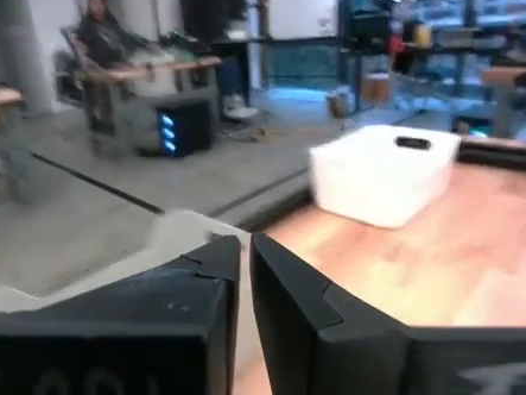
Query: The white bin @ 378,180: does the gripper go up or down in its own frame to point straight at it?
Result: down
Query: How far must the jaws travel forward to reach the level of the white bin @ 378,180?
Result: 34.0 cm
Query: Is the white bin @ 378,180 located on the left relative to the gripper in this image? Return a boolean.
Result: false
